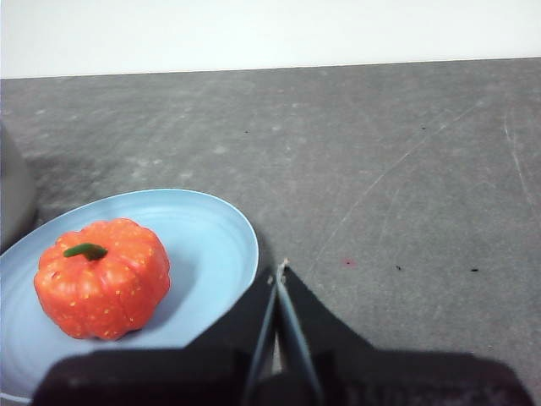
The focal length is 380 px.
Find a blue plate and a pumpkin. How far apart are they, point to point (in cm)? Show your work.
Blue plate: at (210, 246), depth ≈ 31.7 cm
Pumpkin: at (101, 277), depth ≈ 22.5 cm
Gap in the image plane ≈ 4.8 cm
Depth gap = 31.7 − 22.5 = 9.2 cm
Distance = √(gap in the image plane² + depth gap²) = √(4.8² + 9.2²) = 10.4 cm
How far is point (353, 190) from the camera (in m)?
0.373
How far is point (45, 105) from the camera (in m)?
0.655
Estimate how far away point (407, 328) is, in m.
0.243
